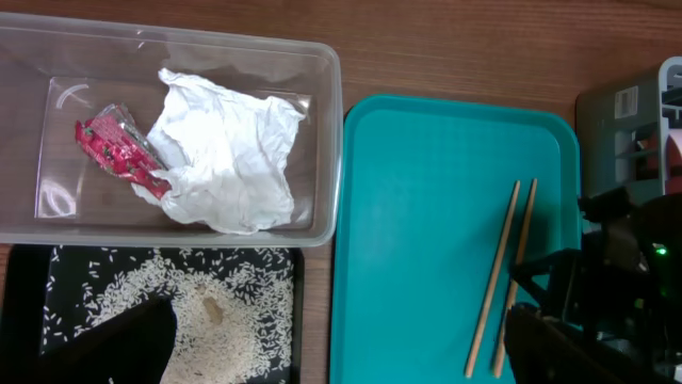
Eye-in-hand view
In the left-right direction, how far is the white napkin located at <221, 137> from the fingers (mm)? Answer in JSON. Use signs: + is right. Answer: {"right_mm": -132}
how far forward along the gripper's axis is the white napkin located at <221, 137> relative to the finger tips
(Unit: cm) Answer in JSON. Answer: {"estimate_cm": 29.1}
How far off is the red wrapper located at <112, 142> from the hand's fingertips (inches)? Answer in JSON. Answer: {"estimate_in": 13.7}
